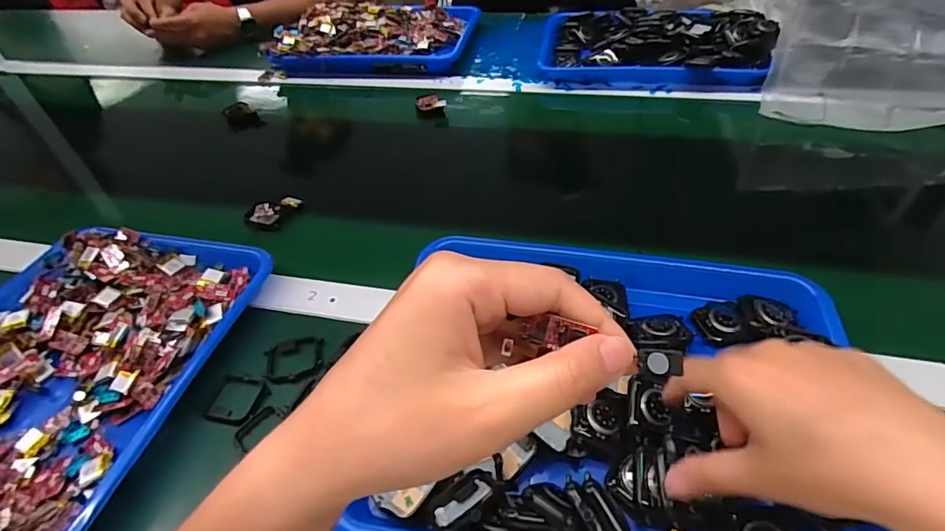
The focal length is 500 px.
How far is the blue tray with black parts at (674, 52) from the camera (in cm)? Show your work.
Endpoints: (542, 44), (774, 48)
Actual span ~ 35.1 cm
Apparent span = sqrt((774 - 542)**2 + (48 - 44)**2) = 232 px
Depth = focal length * actual span / apparent span = 500 * 35.1 / 232 = 75.6 cm
